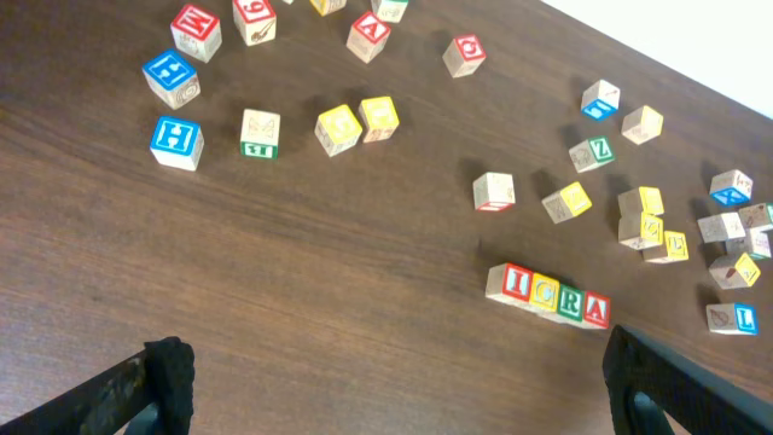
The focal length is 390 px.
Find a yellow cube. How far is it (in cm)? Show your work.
Position in the image: (377, 108)
Endpoints: (376, 97), (382, 139)
Apparent span = sqrt((382 - 376)**2 + (139 - 97)**2) = 42 px
Physical span ~ 4.0 cm
Depth = focal length * physical span / apparent span = 390 * 4.0 / 42 = 37.1 cm
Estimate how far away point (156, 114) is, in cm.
33.9
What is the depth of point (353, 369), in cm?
33.1
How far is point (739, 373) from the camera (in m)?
0.453
